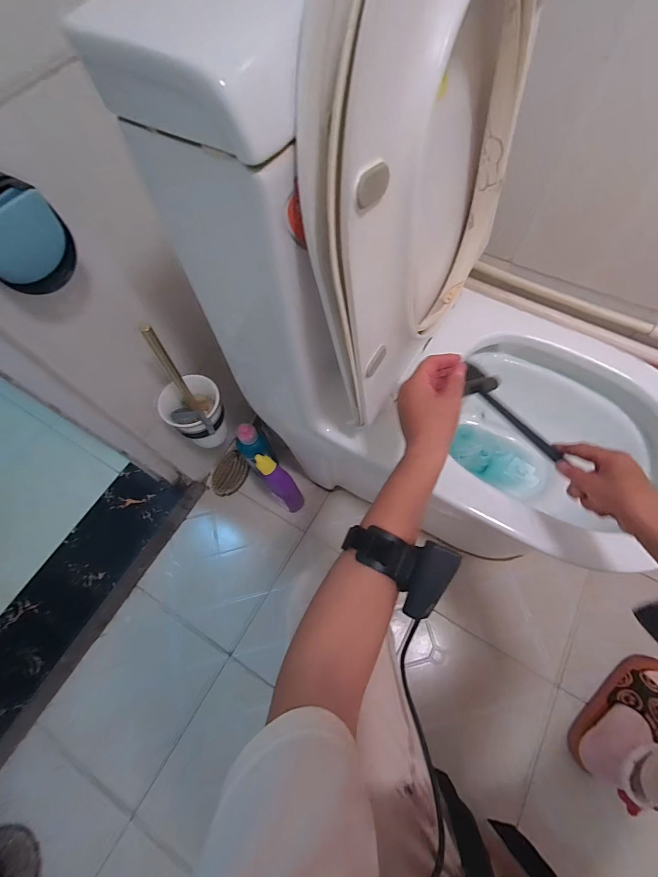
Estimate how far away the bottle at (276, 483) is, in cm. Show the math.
Opposite edges: (255, 455), (302, 507)
Physical size across the line of sight: about 15.2 cm
Apparent size = sqrt((302 - 255)^2 + (507 - 455)^2) = 70 px
Focal length: about 370 px
Depth = focal length * physical size / apparent size = 370 * 15.2 / 70 = 80.3 cm
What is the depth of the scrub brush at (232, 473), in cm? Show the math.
Opposite edges: (244, 458), (214, 494)
Physical size across the line of sight: about 11.4 cm
Apparent size = sqrt((244 - 214)^2 + (494 - 458)^2) = 47 px
Depth = focal length * physical size / apparent size = 370 * 11.4 / 47 = 89.7 cm
